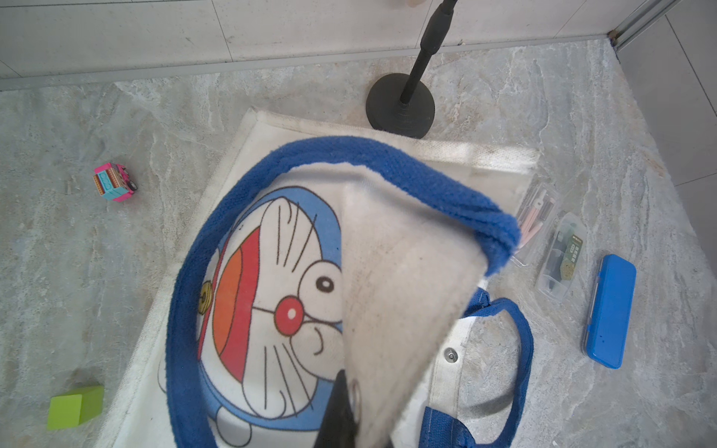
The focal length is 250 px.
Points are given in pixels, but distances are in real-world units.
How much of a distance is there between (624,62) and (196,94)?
0.80 metres

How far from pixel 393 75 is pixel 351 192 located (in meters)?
0.36

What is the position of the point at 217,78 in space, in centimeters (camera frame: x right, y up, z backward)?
(-20.3, 21.8, -38.3)

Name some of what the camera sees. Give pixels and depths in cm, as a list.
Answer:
- blue case (611, 310): 37.0 cm
- small pink toy car (114, 182): 30.5 cm

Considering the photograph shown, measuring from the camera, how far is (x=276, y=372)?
119 millimetres

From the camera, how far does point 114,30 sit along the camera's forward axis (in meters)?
0.34

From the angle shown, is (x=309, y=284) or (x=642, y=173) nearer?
(x=309, y=284)

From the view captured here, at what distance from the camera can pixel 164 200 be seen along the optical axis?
338 millimetres

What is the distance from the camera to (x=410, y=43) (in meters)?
0.44

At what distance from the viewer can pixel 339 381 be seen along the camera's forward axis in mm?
84

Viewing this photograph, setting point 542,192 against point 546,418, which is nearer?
point 546,418

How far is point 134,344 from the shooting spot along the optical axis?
300mm

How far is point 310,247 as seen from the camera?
130mm

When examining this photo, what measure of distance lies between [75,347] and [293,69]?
448mm

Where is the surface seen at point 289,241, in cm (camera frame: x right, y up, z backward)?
(-3.2, -0.5, -13.3)

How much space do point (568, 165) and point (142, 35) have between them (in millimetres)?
686

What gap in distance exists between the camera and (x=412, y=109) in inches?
15.55

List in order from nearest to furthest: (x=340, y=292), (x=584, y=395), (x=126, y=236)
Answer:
(x=340, y=292)
(x=126, y=236)
(x=584, y=395)
